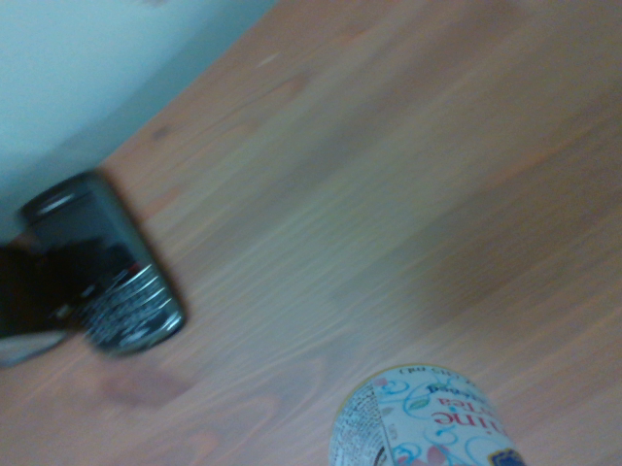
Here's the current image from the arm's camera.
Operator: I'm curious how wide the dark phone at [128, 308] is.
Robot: 5.9 centimetres
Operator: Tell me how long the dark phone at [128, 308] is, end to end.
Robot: 11.8 centimetres
